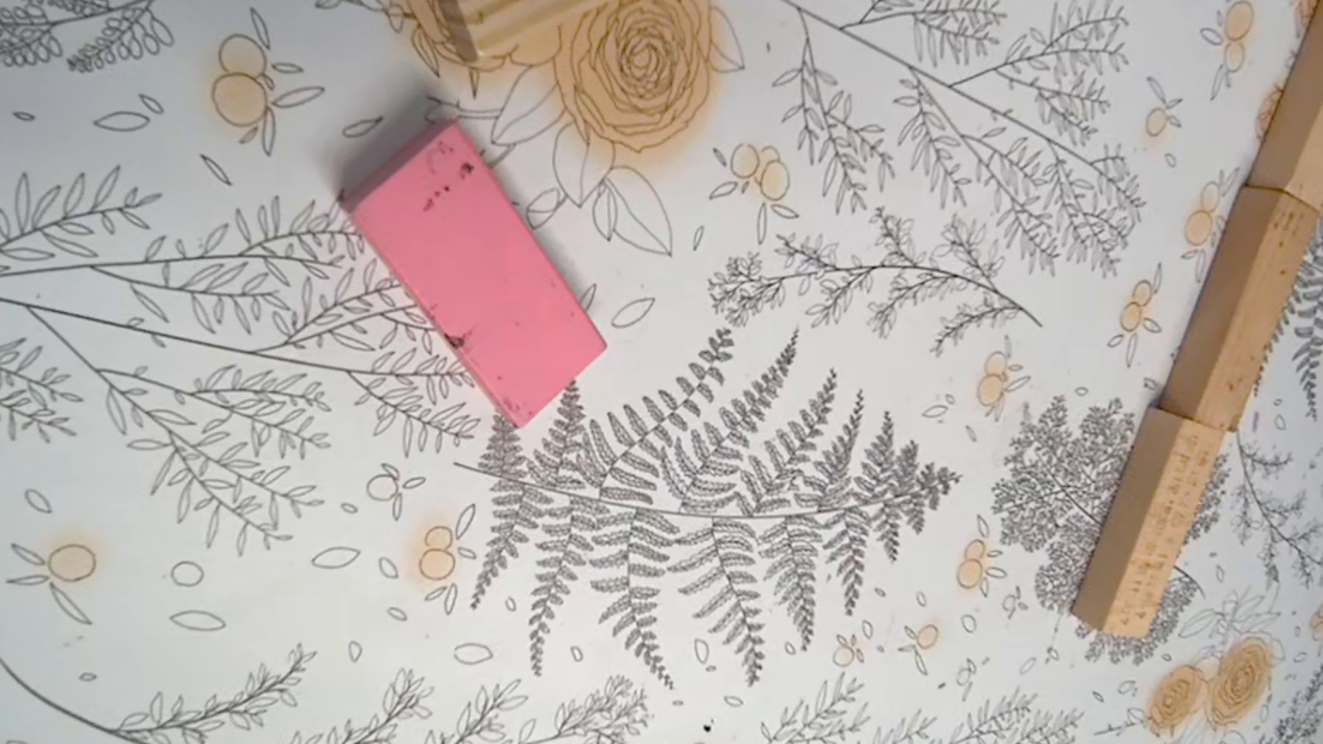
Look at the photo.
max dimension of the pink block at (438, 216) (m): 0.060
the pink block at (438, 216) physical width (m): 0.028
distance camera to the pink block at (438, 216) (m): 0.199
